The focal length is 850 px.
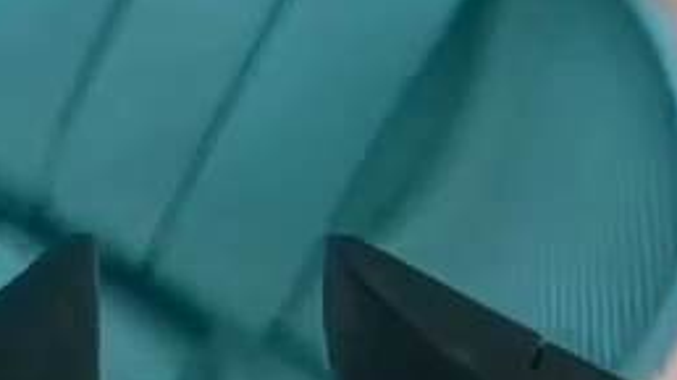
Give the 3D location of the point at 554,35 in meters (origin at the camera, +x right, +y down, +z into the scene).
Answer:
(0.037, -0.027, 0.158)

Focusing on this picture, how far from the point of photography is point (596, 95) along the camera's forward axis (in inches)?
6.19

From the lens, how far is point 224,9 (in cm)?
14.1

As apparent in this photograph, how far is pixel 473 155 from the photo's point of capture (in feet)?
0.551

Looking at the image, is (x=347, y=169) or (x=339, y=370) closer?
(x=339, y=370)

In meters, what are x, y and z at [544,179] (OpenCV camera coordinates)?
(0.035, -0.002, 0.162)

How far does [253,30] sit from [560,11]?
54 millimetres

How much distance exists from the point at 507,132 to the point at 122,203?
0.071m

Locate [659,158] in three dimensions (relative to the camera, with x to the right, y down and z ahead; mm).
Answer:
(51, -6, 154)

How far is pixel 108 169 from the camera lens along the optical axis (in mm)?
149

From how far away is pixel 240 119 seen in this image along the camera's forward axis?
145 mm

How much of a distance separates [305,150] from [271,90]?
0.038 feet

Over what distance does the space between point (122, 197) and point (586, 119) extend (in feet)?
0.268

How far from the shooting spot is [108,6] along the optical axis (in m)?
0.142

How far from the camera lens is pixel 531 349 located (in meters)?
0.080

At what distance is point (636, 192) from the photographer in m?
0.156

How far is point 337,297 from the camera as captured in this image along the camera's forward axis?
0.332 ft

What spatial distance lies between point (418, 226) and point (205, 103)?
0.051m

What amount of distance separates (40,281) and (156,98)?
6.3cm
